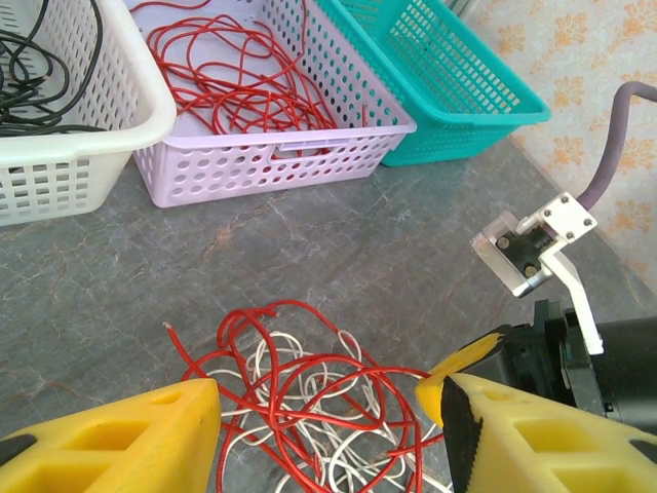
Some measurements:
Operator: How far away from the viewer does the spot at (404, 20) sit?
Robot: Roughly 64.5cm.
Operator: Is the spot at (119, 62) nearer to the camera than the spot at (61, 139), or the other way round?
Robot: Looks like the spot at (61, 139).
Operator: Which of the spot at (191, 331) and the spot at (308, 283) is at the front, depth-wise?
Robot: Closer: the spot at (191, 331)
Operator: depth of the spot at (433, 328)
Robot: It's roughly 36.4cm from the lens.
Operator: How far is the spot at (461, 287) from me, looking through this camera?
Robot: Around 41.1cm.
